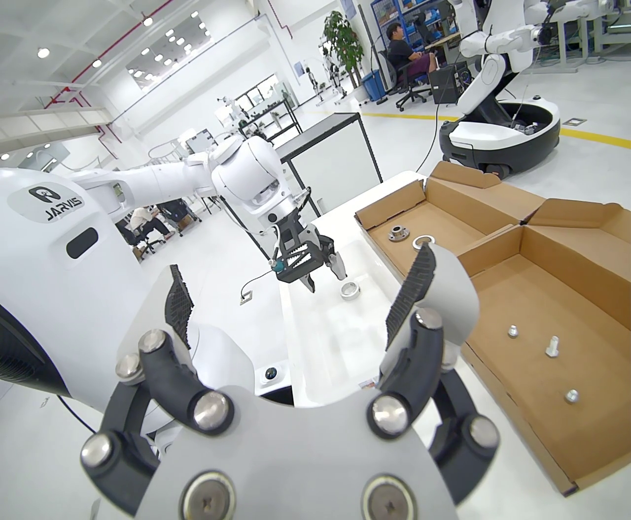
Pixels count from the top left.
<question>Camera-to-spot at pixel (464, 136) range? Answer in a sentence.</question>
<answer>I'd say 1.57 m.</answer>
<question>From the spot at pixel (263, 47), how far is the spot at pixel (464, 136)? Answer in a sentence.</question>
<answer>I'd say 5.90 m.</answer>
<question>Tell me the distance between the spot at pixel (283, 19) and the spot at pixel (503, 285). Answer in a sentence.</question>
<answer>That's roughly 7.00 m.</answer>
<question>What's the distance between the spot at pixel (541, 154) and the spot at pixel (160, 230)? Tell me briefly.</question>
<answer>~6.09 m</answer>
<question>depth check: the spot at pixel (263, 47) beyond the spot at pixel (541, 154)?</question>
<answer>Yes.</answer>
